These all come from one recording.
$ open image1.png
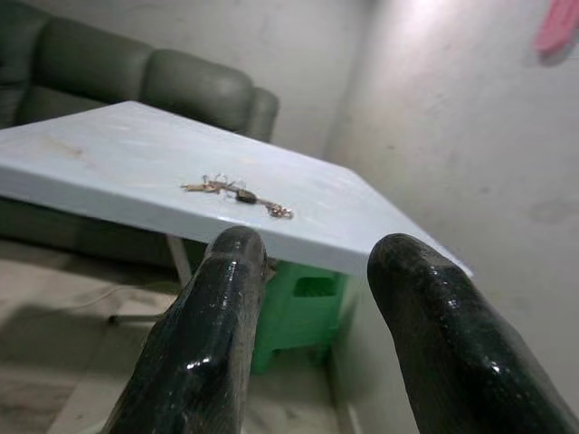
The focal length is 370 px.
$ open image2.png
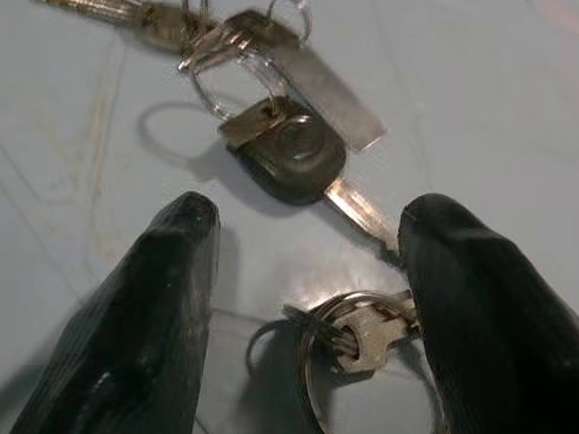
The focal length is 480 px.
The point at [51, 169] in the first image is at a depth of 486 millimetres.
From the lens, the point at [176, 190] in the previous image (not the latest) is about 558 millimetres away.
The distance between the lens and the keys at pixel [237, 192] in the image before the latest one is 625 millimetres.
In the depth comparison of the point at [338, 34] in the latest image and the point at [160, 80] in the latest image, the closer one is the point at [160, 80] in the latest image.
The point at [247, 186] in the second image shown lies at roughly 132 millimetres from the camera.
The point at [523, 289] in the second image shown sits 68 millimetres from the camera.
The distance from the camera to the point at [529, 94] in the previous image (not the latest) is 803 millimetres.
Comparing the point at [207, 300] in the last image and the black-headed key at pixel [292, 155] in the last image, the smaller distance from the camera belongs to the point at [207, 300] in the last image.
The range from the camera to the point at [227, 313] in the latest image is 111 millimetres.
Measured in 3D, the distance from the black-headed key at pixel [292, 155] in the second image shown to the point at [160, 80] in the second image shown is 47 millimetres.
